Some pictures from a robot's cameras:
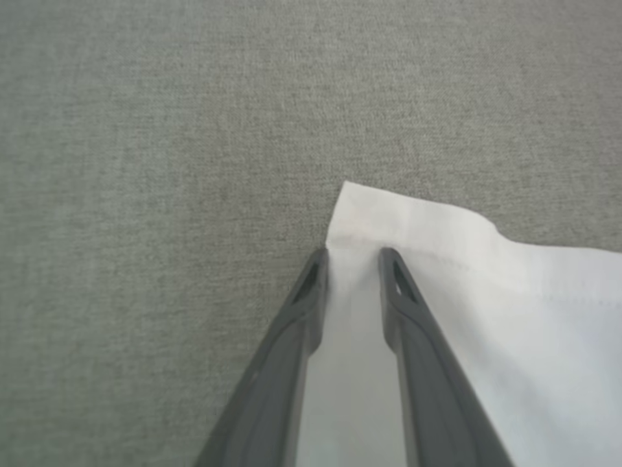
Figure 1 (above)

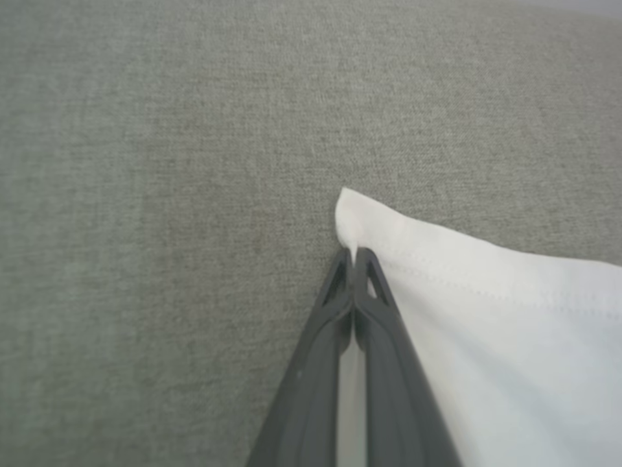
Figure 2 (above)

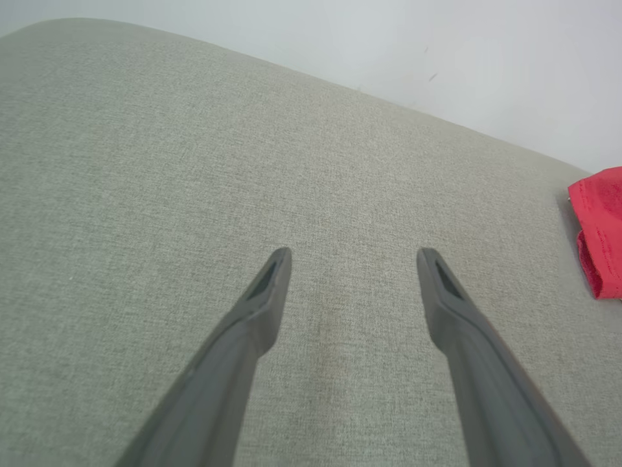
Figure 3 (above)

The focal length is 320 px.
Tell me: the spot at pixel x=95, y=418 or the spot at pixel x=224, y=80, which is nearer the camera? The spot at pixel x=95, y=418
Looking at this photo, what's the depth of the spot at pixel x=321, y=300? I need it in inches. 7.1 inches
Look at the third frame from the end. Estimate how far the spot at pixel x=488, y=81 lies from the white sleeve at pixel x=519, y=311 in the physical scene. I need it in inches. 3.7 inches
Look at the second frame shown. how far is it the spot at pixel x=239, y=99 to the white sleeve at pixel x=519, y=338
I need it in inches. 5.1 inches
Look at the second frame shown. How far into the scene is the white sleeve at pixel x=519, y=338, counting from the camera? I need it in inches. 3.8 inches
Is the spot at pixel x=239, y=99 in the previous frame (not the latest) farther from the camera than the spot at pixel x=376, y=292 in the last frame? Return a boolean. False
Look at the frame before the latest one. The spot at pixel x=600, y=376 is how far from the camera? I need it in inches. 3.6 inches
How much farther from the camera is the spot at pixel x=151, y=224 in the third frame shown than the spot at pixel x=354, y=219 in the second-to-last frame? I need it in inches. 3.1 inches
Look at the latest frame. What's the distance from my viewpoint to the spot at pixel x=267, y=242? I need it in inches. 7.7 inches
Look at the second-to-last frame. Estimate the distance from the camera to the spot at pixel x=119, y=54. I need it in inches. 4.9 inches
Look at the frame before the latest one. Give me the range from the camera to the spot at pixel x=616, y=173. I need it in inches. 4.7 inches
